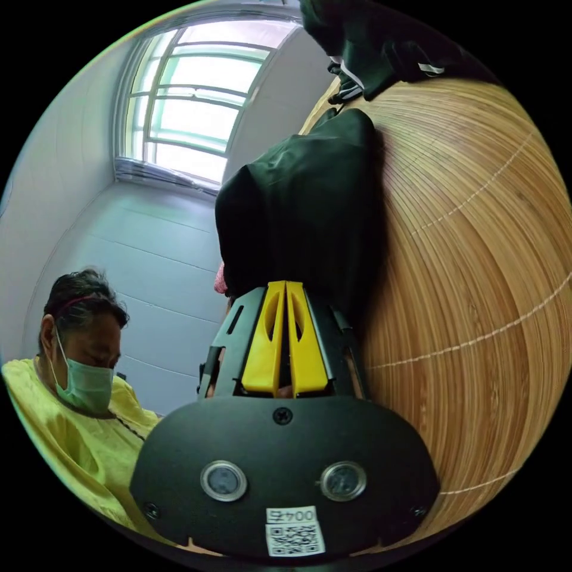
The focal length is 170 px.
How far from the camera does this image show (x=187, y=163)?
1686mm

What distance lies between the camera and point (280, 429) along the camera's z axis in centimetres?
4.1

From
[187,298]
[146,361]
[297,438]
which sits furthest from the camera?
[187,298]

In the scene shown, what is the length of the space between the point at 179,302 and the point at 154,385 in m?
0.822

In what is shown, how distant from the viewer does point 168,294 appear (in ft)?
4.655

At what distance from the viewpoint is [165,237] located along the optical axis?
1637 mm

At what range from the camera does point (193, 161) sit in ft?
5.502

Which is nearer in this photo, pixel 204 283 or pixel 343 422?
pixel 343 422

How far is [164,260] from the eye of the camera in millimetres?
1530

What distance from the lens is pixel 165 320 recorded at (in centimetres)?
130.8

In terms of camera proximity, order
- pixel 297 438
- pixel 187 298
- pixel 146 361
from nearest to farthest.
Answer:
pixel 297 438 → pixel 146 361 → pixel 187 298

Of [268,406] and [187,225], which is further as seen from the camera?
[187,225]

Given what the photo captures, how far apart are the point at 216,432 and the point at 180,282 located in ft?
6.039

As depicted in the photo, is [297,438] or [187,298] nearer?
[297,438]

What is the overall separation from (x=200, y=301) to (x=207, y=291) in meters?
0.127

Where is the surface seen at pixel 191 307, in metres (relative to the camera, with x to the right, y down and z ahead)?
(-0.929, 0.164, 1.473)

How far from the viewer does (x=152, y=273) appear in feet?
4.642

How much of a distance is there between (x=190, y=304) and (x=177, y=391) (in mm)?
836

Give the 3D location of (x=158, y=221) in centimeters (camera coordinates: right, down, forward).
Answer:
(-165.0, -88.0, 165.6)

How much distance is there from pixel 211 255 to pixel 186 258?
0.295m

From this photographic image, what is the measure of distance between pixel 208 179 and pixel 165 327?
205.6 cm

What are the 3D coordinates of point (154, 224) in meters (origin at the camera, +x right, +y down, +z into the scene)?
(-1.674, -0.831, 1.622)

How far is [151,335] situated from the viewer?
1194 mm
